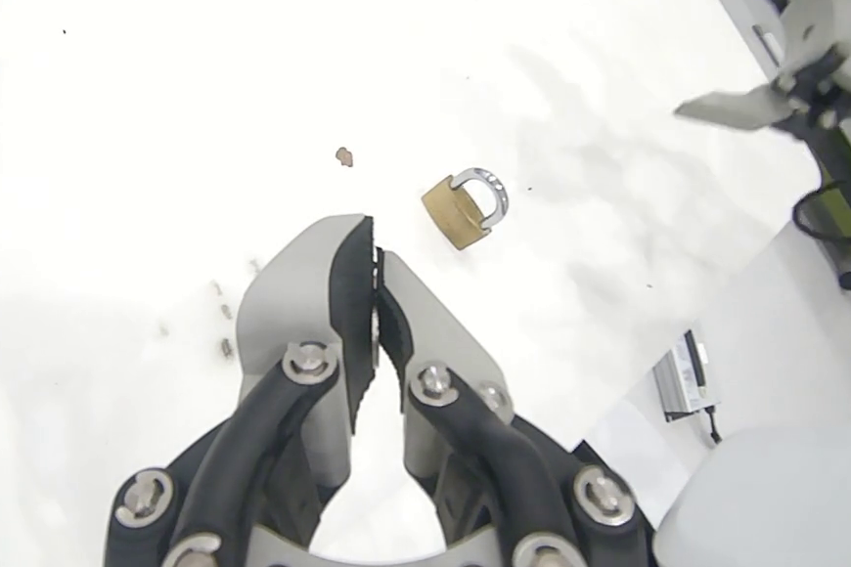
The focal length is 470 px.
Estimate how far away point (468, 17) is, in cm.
38.0
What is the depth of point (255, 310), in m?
0.100
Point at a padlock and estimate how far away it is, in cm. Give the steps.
Location: (467, 209)
Opposite edges: (450, 176), (488, 234)
Span in pixels = sqrt((488 - 450)**2 + (234 - 176)**2) = 69 px
Actual span ~ 4.3 cm
Depth = focal length * actual span / span in pixels = 470 * 4.3 / 69 = 29.3 cm
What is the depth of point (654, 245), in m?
0.398
